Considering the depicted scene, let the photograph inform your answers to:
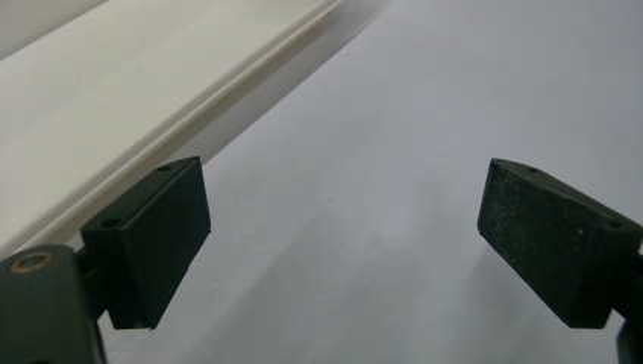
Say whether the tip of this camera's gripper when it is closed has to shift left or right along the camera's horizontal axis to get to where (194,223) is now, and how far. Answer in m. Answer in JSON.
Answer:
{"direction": "left", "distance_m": 0.045}

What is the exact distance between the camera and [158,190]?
7.7 centimetres

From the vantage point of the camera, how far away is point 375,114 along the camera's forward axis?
165 mm

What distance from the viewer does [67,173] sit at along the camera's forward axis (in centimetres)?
16.8

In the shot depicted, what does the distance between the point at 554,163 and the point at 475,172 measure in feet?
0.108

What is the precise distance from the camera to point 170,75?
0.659ft

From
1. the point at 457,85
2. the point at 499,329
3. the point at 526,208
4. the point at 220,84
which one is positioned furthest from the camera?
the point at 220,84

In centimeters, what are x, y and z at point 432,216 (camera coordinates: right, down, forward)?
(4.5, 1.4, 13.2)

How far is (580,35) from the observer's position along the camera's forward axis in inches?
7.05

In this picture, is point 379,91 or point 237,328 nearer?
point 237,328

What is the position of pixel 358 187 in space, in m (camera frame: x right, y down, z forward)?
(0.016, 0.002, 0.144)

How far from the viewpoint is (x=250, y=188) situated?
0.493ft

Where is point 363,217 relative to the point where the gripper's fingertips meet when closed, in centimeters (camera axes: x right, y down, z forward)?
(0.7, 1.3, 2.4)

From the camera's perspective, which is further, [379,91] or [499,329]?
[379,91]

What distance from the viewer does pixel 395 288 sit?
11.9 centimetres

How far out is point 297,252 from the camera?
0.430 ft

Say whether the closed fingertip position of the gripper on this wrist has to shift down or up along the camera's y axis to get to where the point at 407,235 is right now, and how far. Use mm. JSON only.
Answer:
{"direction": "down", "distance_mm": 19}

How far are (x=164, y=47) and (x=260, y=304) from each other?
0.184 meters

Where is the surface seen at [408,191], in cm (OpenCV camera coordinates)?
(3.7, 0.4, 14.0)

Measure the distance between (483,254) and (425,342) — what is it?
3.9 cm

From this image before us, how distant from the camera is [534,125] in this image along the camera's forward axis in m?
0.150

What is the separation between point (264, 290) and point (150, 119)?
0.395 feet

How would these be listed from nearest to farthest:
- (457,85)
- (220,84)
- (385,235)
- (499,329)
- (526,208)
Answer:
(526,208)
(499,329)
(385,235)
(457,85)
(220,84)

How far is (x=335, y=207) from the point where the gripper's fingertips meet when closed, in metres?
0.030

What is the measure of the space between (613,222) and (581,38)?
166 millimetres

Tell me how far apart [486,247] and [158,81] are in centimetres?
19.8
